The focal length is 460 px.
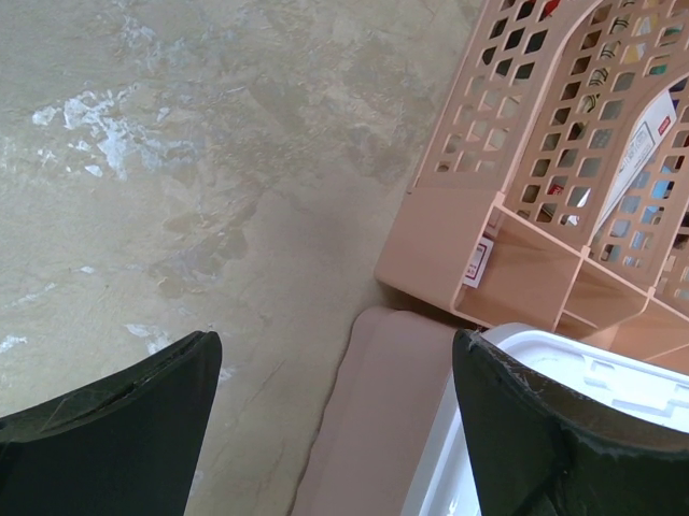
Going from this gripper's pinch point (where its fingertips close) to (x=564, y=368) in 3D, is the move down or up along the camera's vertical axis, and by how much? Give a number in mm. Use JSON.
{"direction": "down", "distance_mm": 20}

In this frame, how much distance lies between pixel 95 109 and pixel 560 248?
10.66 inches

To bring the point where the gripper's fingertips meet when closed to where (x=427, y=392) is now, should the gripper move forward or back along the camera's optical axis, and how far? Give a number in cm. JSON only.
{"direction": "forward", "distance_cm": 6.5}

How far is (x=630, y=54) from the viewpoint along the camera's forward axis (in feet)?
1.02

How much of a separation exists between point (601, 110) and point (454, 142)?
10.5 centimetres

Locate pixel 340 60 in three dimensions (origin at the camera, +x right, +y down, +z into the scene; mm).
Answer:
(-2, -122, 287)

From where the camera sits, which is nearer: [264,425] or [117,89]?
[117,89]

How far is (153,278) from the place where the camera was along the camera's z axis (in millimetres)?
263

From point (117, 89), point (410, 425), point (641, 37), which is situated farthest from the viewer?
point (641, 37)

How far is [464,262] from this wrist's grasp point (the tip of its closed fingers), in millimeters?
122

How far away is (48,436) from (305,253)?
0.23 meters

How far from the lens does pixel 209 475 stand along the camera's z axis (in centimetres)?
29.6

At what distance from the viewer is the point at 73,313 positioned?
0.25m

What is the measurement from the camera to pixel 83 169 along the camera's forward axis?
241 millimetres

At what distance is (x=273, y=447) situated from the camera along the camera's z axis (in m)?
0.31

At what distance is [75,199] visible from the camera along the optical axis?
0.795 feet

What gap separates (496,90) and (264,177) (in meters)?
0.15

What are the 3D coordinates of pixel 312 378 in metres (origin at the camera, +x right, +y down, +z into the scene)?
(-0.021, 0.083, 0.315)

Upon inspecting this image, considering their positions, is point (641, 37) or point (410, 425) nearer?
point (410, 425)

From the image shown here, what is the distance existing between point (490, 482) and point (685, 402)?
0.649 feet

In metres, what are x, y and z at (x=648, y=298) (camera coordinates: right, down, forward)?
(0.212, 0.028, 0.313)

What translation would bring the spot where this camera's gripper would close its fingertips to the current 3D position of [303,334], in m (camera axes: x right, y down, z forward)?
(-0.024, 0.025, 0.159)

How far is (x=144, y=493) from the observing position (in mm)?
96

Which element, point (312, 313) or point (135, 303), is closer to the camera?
point (135, 303)

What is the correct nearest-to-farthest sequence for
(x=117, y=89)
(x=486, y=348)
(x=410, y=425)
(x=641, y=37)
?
(x=486, y=348) → (x=410, y=425) → (x=117, y=89) → (x=641, y=37)

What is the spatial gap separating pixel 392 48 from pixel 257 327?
0.20m

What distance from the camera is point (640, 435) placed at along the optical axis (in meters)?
0.07
